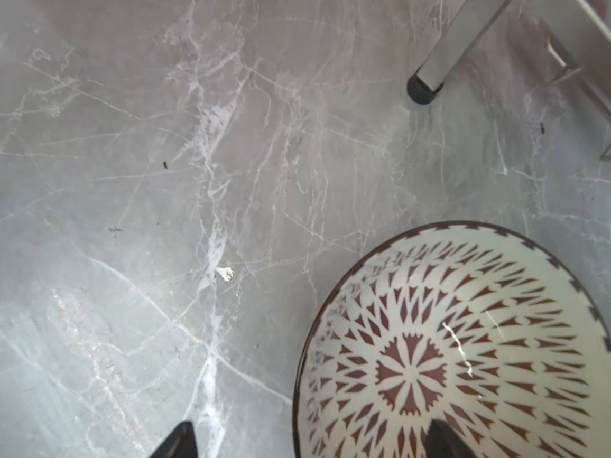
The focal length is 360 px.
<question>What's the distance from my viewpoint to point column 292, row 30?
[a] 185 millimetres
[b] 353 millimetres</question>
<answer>[a]</answer>
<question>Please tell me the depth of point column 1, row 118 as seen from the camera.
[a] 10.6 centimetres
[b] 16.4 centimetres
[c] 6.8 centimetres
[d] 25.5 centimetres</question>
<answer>[b]</answer>
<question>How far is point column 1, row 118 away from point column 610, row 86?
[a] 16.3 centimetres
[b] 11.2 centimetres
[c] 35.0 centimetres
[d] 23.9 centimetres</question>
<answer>[d]</answer>
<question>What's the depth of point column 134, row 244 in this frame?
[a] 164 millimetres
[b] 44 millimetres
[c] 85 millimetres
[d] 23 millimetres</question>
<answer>[a]</answer>
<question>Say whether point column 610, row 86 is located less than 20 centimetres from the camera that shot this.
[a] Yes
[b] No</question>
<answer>[a]</answer>
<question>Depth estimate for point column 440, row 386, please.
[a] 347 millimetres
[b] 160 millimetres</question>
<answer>[b]</answer>
